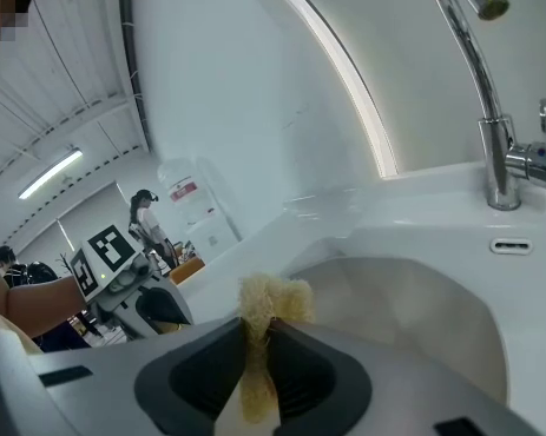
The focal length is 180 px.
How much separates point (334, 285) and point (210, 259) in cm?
102.1

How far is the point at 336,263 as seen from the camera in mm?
285

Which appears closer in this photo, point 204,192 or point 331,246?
point 331,246

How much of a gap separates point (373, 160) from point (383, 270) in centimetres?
27.5

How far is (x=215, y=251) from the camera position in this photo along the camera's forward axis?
3.780 ft

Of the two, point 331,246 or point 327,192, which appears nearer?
point 331,246

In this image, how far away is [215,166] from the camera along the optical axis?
911mm

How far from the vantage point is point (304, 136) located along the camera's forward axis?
1.374 ft

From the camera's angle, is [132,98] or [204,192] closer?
[204,192]

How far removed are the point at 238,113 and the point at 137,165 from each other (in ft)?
10.698

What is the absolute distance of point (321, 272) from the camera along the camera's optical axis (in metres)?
0.285

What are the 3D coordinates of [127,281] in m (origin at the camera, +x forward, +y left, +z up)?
(0.183, 0.188, -0.081)

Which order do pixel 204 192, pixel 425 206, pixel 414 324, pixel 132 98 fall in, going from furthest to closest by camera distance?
pixel 132 98 → pixel 204 192 → pixel 425 206 → pixel 414 324

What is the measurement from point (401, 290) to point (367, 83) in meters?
0.461

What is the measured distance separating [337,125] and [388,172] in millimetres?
198

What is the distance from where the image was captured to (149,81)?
3.780ft

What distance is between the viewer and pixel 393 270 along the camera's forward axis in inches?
9.29

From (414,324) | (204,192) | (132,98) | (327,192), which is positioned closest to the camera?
(414,324)

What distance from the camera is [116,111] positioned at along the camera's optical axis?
1623 mm

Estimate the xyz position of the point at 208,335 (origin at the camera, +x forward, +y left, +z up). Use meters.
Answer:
(0.075, 0.031, -0.058)

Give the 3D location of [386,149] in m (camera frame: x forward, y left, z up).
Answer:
(0.412, -0.291, 0.179)

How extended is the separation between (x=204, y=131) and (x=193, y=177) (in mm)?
419

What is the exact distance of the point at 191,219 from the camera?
3.848 ft
